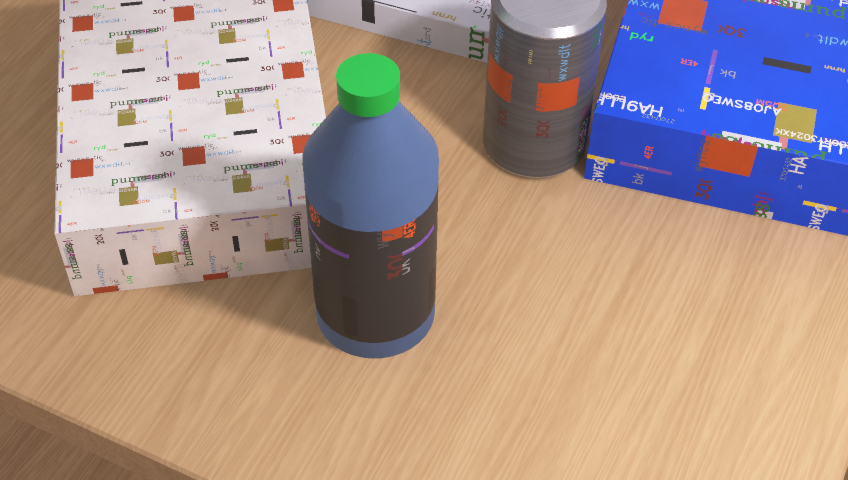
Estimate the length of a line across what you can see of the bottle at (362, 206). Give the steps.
Real span: about 6.6 cm
Endpoints: (306, 206), (437, 206)
Span in the image = 437 - 306 = 131 px
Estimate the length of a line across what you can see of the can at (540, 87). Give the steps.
Real span: about 6.3 cm
Endpoints: (486, 84), (593, 90)
Span in the image = sqrt((593 - 486)^2 + (90 - 84)^2) = 107 px
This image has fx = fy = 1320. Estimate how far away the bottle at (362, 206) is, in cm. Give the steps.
Depth = focal length * real span / span in the image = 1320 * 6.6 / 131 = 66.5 cm
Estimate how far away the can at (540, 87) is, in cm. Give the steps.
Depth = focal length * real span / span in the image = 1320 * 6.3 / 107 = 77.7 cm
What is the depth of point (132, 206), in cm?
73.2
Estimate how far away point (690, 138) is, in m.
0.78
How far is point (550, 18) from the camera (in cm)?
73.9
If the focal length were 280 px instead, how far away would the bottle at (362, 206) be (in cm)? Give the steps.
Depth = focal length * real span / span in the image = 280 * 6.6 / 131 = 14.1 cm
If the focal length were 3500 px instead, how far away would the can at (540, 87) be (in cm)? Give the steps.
Depth = focal length * real span / span in the image = 3500 * 6.3 / 107 = 206.1 cm
